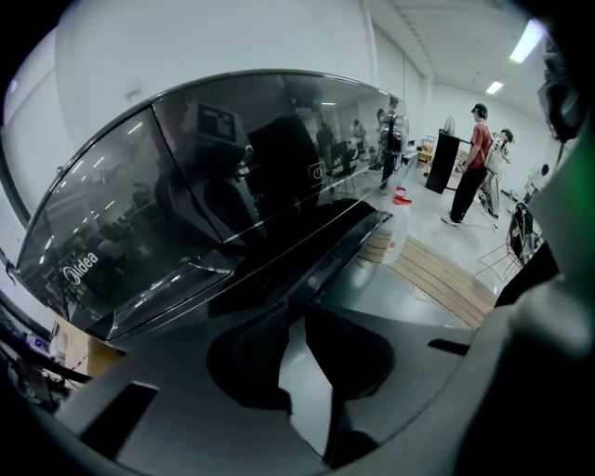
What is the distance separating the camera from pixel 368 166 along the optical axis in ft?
0.496

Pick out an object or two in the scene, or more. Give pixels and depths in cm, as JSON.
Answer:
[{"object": "glossy door", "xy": [186, 241], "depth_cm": 7.2}]

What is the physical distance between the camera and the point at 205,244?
0.269ft

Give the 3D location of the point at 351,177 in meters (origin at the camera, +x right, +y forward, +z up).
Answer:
(0.059, 0.139, 0.064)

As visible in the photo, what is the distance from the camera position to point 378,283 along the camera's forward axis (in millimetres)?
787

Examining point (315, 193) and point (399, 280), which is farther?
point (399, 280)

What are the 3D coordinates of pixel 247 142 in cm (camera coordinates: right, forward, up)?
(-2.7, 6.7, 5.2)

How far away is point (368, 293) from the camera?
751 millimetres

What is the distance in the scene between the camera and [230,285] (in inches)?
4.44

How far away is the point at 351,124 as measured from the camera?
3.95 inches

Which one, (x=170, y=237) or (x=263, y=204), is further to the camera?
(x=263, y=204)

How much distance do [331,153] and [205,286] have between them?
0.488ft

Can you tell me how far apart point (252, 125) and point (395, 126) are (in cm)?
21.0

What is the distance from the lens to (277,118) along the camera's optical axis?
0.220ft

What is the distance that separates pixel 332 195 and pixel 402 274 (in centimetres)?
105.5

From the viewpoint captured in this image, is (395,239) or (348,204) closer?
(348,204)

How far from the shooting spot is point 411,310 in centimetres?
63.5
